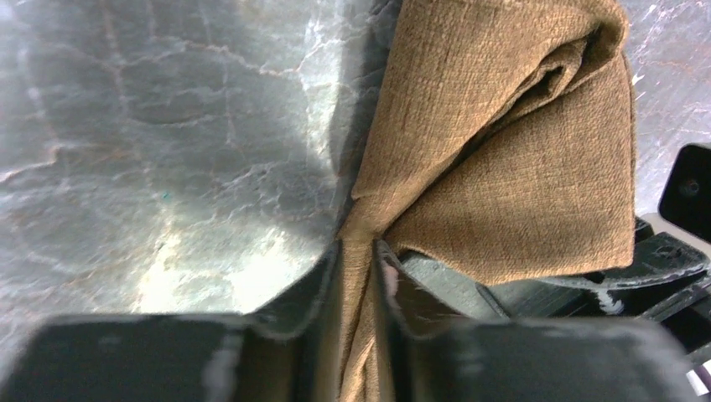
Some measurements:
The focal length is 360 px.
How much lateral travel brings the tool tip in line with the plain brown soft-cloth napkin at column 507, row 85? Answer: 4.4 cm to the right, more or less.
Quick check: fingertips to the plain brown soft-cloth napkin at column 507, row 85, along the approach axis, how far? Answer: 1.0 cm or so.
